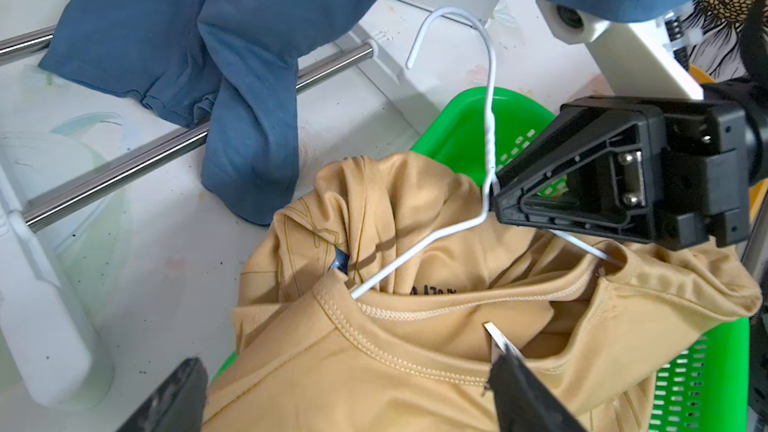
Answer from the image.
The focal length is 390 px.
Moving forward 2.3 centimetres along where it's aimed, does the hand stay short of the tan-mustard cloth t-shirt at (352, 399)?
Answer:
Yes
image from the wrist: is it up or down to get on the tan-mustard cloth t-shirt
Answer in a sentence.
Answer:
Pointing the TCP at the tan-mustard cloth t-shirt means moving it in the image down.
